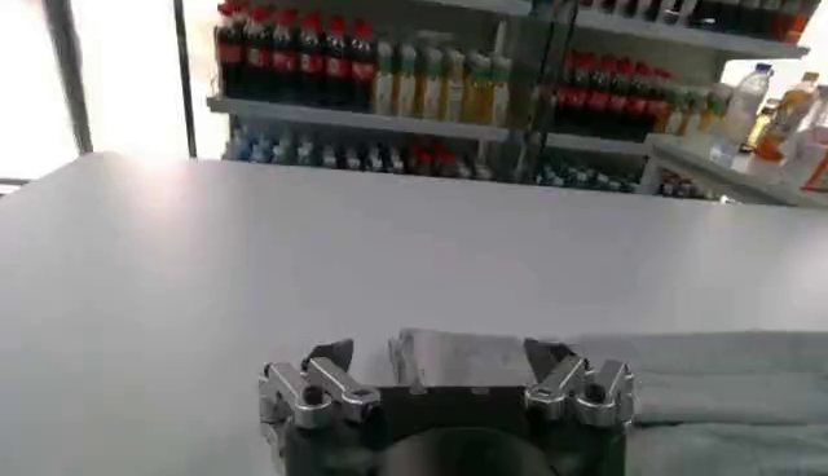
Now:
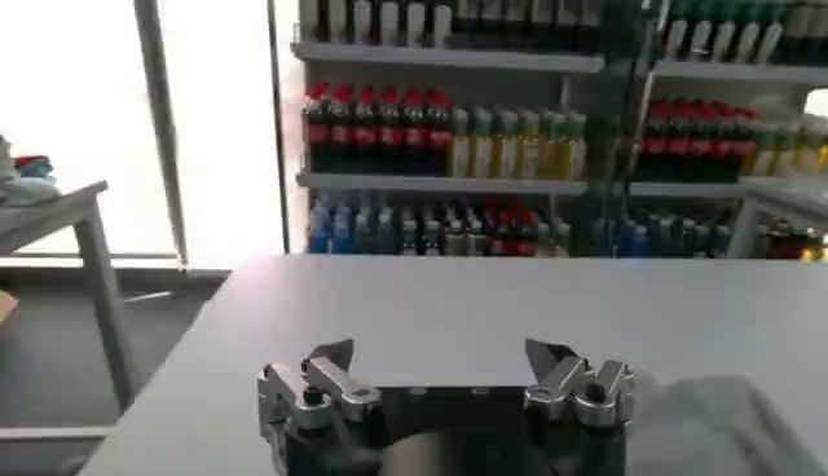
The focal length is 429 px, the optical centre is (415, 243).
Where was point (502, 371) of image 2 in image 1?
[322, 261]
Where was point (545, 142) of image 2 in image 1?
[469, 85]
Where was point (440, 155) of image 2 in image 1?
[363, 90]
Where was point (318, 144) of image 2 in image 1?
[232, 66]
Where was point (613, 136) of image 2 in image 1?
[535, 85]
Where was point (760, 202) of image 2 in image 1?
[662, 159]
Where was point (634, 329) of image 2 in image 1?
[475, 237]
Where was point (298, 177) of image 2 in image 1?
[209, 100]
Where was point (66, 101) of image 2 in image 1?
out of view
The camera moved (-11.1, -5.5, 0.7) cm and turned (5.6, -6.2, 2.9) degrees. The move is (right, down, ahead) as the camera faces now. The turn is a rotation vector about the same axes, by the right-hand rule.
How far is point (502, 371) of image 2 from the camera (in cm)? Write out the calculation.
Same point in image 1: (322, 261)
Lens distortion: small
Corrected for the turn = (322, 261) rotated by (-5.6, 6.2, -2.9) degrees = (371, 306)
Parallax in x = 371 - 502 = -131 px
Pixels from centre = 371 - 415 = -44 px
Depth = (focal length * move right - pixels from centre * move ahead) / parallax = (429 * (-11.1) - (-44) * 0.7) / (-131) = (-4761.9 - (-30.8)) / (-131) = -4731.1 / (-131) = 36.1 cm
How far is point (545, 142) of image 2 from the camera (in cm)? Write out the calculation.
Same point in image 1: (469, 85)
Lens distortion: small
Corrected for the turn = (469, 85) rotated by (-5.6, 6.2, -2.9) degrees = (508, 125)
Parallax in x = 508 - 545 = -37 px
Pixels from centre = 508 - 415 = 93 px
Depth = (focal length * move right - pixels from centre * move ahead) / parallax = (429 * (-11.1) - 93 * 0.7) / (-37) = (-4761.9 - 65.1) / (-37) = -4827 / (-37) = 130.5 cm
